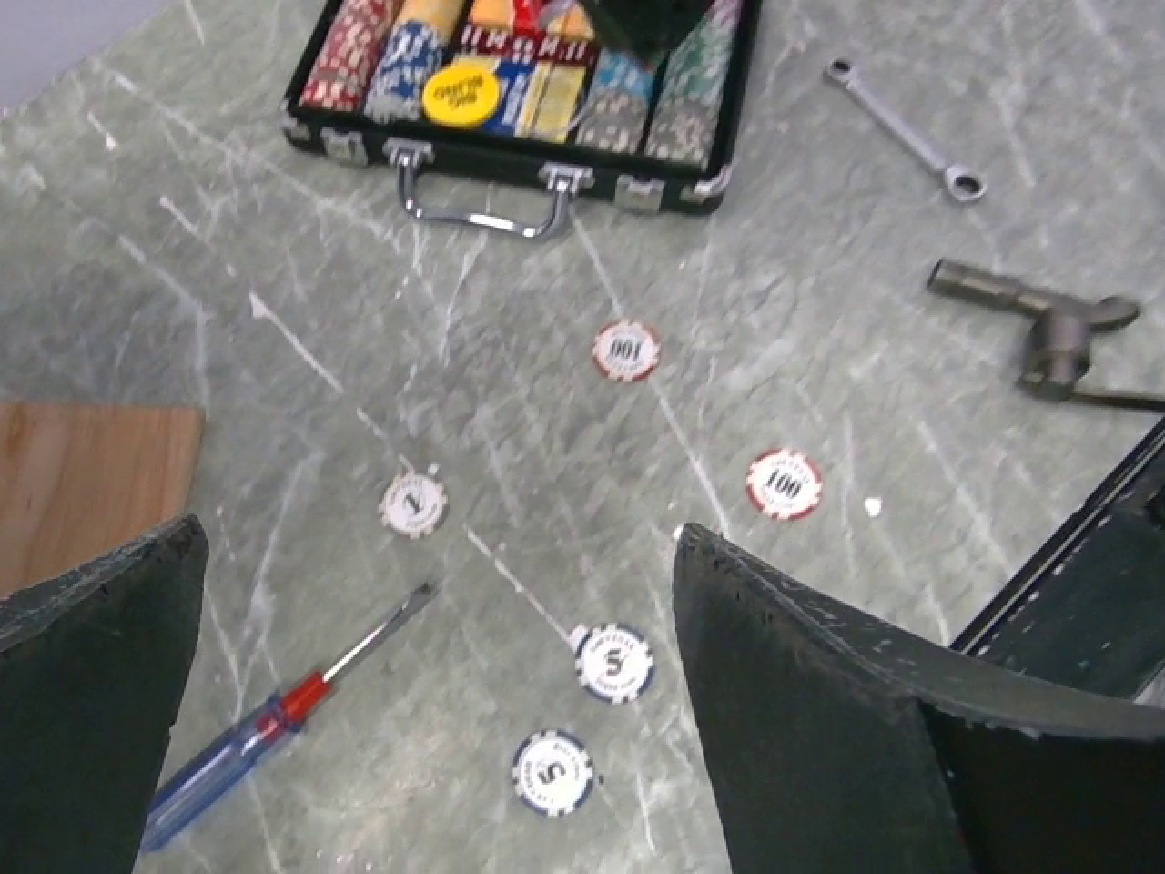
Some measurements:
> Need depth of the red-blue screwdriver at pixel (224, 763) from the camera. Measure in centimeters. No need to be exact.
40 centimeters
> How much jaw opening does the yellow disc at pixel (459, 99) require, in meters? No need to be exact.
0.05 meters
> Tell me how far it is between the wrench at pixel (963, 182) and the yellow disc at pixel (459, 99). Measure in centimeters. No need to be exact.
33 centimeters
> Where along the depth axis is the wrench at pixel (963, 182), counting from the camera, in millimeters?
493 millimeters
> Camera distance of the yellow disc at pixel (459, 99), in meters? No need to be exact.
0.51 meters
